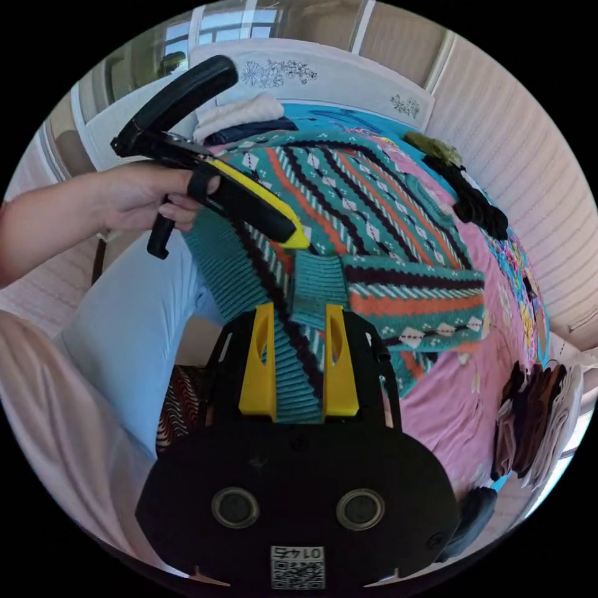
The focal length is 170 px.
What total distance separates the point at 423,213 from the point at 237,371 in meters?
0.505

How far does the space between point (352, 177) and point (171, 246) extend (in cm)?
38.7

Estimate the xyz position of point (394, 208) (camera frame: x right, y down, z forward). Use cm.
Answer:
(20.7, -21.2, 31.8)

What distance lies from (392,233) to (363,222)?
0.206 ft

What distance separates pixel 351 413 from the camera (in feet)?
0.190

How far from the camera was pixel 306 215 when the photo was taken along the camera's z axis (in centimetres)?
27.1

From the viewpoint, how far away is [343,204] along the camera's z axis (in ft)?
0.965

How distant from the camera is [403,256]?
10.94 inches

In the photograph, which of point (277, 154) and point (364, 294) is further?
point (277, 154)

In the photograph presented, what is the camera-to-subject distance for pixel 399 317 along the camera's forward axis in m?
0.231

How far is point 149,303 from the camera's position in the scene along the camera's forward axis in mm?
194

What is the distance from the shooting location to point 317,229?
26.6 centimetres

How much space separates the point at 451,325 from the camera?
22.6 cm

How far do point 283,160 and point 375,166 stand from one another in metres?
0.268

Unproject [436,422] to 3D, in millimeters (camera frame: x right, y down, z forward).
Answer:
(224, 192, 196)

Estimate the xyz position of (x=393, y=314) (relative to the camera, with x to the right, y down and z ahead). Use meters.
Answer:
(0.134, 0.013, 0.231)

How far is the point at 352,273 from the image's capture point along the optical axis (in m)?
0.240

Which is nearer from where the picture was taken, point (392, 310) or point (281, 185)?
point (392, 310)

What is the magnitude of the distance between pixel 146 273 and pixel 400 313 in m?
0.377

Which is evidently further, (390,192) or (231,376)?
(390,192)

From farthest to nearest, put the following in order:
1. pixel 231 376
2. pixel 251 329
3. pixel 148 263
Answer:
pixel 148 263, pixel 251 329, pixel 231 376

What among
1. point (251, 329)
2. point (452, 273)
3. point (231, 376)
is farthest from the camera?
point (452, 273)

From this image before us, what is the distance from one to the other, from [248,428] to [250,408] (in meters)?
0.012
